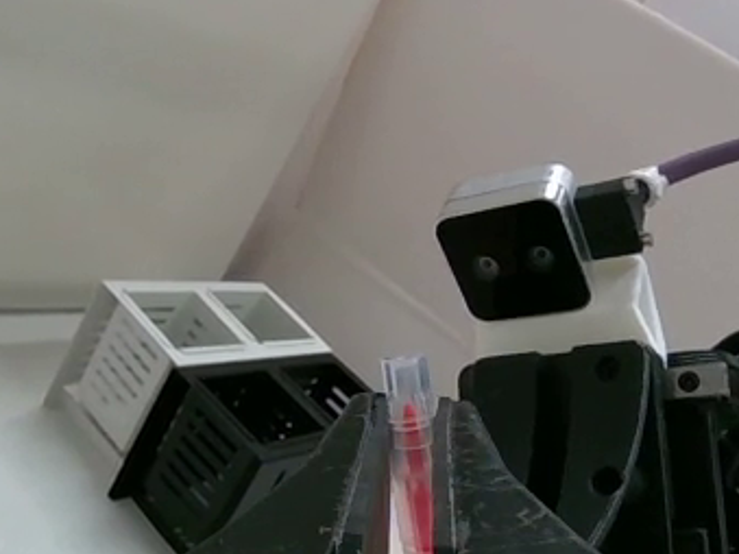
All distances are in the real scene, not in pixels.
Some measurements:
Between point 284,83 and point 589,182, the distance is 335 millimetres.
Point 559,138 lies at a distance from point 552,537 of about 827 millimetres.
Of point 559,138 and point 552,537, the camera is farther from point 559,138.
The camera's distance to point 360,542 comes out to 84 millimetres.
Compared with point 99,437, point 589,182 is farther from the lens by 140 millimetres.
